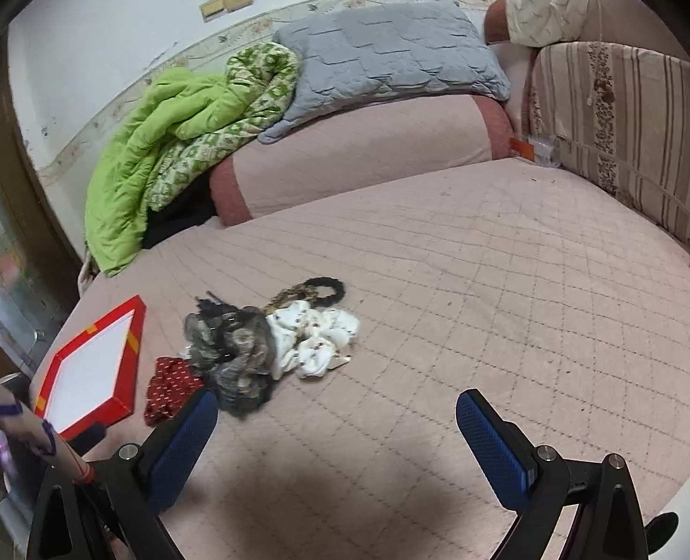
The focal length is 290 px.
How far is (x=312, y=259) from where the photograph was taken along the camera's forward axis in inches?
15.99

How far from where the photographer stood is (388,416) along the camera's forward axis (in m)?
0.187

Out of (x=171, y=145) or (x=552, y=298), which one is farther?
(x=171, y=145)

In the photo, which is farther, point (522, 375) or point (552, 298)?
point (552, 298)

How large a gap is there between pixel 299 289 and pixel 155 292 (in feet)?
1.128

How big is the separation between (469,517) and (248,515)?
0.145m

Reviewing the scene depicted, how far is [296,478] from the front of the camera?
0.160 metres

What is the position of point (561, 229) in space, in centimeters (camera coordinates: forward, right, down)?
(31.4, 29.9, -7.8)

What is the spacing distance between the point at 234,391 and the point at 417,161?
62.3 centimetres

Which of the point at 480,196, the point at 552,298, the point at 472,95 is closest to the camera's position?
the point at 552,298

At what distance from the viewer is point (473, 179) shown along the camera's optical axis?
1.696ft

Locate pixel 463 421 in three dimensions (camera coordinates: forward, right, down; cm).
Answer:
(9.1, 4.5, 5.1)

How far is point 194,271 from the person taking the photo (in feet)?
1.626

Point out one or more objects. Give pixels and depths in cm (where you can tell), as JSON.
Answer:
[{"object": "pink bolster", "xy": [366, 156], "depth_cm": 62.3}, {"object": "green quilt", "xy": [163, 142], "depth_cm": 65.1}, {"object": "striped floral cushion", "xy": [624, 123]}, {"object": "red scrunchie", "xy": [170, 386], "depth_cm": 21.9}, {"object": "grey pillow", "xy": [389, 53]}, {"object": "red box", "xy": [125, 391], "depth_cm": 24.6}]

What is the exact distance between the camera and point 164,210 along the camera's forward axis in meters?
0.683

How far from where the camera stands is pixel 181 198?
0.677 m

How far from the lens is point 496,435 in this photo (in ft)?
0.225

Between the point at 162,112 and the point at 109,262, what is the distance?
0.444 meters
